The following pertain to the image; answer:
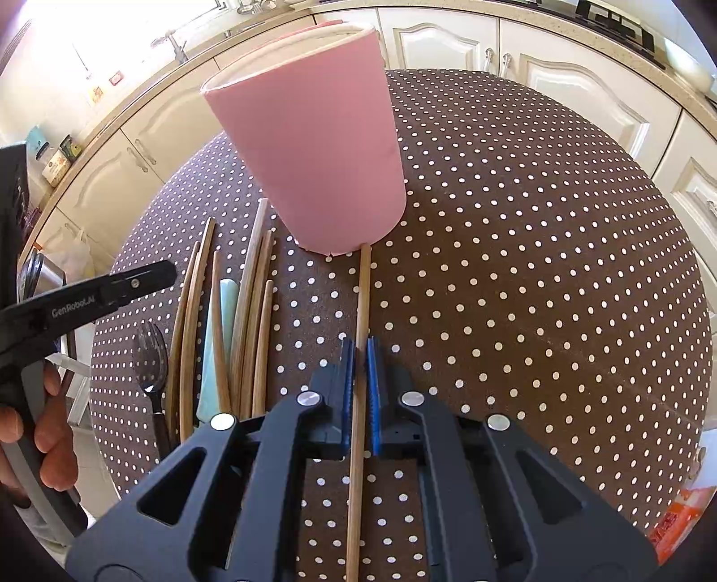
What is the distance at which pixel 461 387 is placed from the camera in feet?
0.38

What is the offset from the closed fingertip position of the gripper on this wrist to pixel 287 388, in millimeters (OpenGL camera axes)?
(-39, -22, -2)

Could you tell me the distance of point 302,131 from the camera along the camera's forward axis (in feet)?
0.28

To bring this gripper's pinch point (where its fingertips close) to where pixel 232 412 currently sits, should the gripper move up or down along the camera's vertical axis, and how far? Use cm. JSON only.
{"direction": "down", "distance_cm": 3.5}

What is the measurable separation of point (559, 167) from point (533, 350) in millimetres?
147

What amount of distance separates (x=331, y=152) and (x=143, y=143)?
1.11 meters

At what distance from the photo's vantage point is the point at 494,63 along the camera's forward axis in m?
0.44

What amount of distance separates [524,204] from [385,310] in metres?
0.11

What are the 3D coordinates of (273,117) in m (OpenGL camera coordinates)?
(-0.029, 0.054, -0.079)

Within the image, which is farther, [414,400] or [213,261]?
[213,261]

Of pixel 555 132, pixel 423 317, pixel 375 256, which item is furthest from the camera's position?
pixel 555 132

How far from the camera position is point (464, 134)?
0.20 m

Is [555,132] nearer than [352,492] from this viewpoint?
No

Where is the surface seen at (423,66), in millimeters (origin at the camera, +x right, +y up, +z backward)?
(184, 610, -618)

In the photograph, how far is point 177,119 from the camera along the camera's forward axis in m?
0.75

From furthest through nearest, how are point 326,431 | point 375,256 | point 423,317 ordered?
point 375,256, point 423,317, point 326,431

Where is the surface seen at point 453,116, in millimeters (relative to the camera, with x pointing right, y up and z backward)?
(84, 145, -211)

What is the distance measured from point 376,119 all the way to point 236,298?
0.13 metres

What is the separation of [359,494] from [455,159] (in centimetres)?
21.7

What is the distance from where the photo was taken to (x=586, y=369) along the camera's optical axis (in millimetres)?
99

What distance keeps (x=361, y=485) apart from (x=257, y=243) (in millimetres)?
156

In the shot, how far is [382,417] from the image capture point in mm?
75

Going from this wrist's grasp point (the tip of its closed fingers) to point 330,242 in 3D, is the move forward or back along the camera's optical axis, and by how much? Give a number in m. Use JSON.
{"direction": "forward", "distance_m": 0.023}

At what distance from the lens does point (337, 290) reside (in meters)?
0.15

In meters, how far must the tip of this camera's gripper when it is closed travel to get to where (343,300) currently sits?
0.03

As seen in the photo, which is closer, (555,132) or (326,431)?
(326,431)

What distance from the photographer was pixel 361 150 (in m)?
0.10
